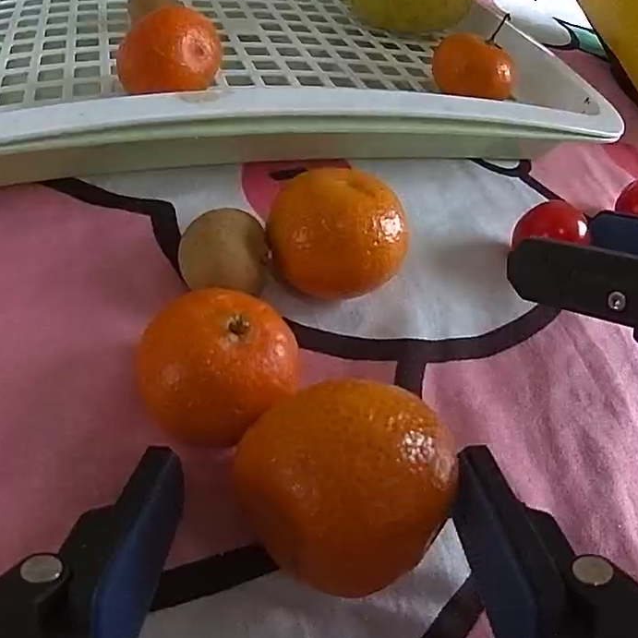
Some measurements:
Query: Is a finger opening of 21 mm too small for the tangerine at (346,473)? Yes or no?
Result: yes
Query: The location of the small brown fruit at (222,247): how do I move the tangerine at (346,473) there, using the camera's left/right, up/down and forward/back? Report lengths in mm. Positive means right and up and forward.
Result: (-29, 43, 54)
